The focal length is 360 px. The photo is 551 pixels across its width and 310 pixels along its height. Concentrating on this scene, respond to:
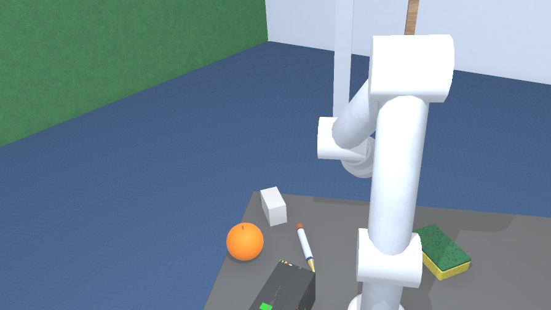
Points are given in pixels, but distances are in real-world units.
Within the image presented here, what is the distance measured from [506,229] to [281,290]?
48.4 cm

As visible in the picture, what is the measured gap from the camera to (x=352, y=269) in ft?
2.134

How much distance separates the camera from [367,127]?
462 millimetres

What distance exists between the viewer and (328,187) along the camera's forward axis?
2.187 m

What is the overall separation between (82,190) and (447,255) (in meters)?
2.314

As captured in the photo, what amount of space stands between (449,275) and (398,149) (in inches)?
14.23

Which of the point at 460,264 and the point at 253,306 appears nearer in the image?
the point at 253,306

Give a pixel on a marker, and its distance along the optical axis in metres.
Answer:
[305, 246], 0.686 metres

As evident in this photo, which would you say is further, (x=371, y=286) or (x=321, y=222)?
(x=321, y=222)

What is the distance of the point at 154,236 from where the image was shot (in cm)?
193.4

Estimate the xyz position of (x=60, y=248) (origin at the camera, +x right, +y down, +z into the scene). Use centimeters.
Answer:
(-114.9, 50.1, 190.2)

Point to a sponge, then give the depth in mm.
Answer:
(441,253), 630 mm

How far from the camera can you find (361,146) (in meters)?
0.538

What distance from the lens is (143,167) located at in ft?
8.253

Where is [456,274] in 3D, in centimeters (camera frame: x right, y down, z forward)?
(31.7, 20.8, 62.3)

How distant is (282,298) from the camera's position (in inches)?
20.74

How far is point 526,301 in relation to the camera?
1.888 ft

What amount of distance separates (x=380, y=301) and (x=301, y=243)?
242 millimetres

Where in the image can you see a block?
[273, 206]

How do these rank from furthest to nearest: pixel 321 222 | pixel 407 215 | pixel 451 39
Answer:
pixel 321 222, pixel 407 215, pixel 451 39
